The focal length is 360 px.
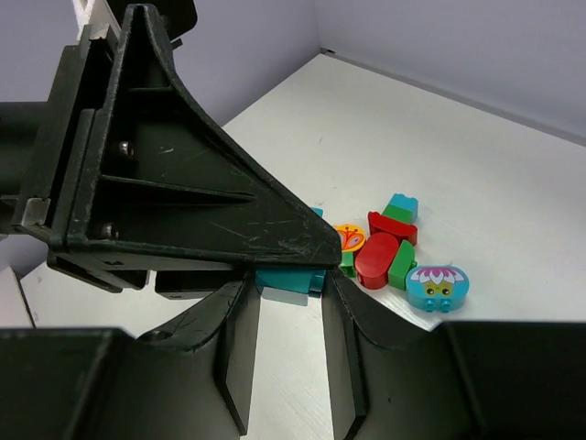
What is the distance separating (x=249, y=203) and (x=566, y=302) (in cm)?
39.1

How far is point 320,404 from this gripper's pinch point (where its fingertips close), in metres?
0.273

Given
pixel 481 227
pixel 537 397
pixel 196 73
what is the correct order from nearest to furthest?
pixel 537 397
pixel 481 227
pixel 196 73

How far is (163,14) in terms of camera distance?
17.9 cm

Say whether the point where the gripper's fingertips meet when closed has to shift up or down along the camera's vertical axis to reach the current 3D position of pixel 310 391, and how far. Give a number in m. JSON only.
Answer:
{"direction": "down", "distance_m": 0.159}

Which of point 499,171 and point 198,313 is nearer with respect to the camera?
point 198,313

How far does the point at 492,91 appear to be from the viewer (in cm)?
55.2

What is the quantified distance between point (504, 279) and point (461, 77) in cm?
35.2

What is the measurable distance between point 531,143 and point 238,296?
534mm

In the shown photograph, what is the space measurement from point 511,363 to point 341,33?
800mm

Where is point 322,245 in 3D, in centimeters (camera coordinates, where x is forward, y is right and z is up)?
(11.7, 1.1, -0.9)

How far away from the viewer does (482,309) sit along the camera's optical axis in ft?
1.240

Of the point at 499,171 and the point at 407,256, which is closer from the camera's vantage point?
the point at 407,256

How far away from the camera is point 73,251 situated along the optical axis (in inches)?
3.95

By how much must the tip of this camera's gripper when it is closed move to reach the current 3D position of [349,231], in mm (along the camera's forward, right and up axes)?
(291, 72, 5)

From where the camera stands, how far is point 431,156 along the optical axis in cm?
52.0

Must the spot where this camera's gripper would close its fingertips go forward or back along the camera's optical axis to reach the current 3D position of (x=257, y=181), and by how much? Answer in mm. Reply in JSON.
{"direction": "back", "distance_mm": 26}

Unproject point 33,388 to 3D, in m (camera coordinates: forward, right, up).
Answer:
(0.031, -0.022, -0.015)

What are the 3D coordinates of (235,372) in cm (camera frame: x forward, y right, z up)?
(8.8, -1.3, -3.8)

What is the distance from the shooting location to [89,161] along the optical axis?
0.108 meters

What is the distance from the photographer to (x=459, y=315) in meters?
0.380

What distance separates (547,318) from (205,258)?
0.386 m

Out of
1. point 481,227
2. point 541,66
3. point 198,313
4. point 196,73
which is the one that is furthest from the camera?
point 196,73

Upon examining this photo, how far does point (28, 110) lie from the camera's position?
134 mm

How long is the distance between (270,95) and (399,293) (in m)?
0.475

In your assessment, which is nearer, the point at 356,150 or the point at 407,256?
the point at 407,256

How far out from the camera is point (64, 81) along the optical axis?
4.95 inches
